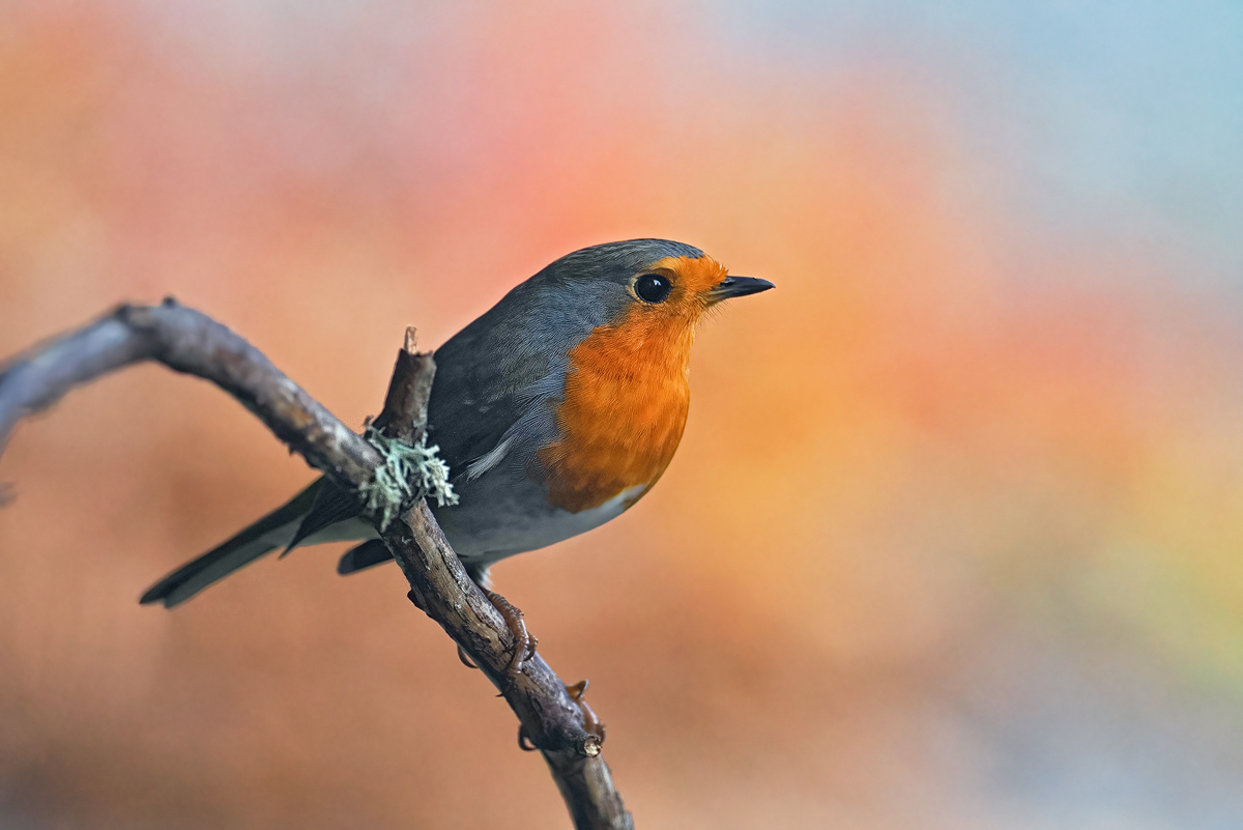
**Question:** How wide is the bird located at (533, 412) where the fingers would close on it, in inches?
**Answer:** roughly 1.9 in

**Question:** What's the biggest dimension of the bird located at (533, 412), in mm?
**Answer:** roughly 143 mm

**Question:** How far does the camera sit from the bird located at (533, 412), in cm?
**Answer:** roughly 24.0 cm

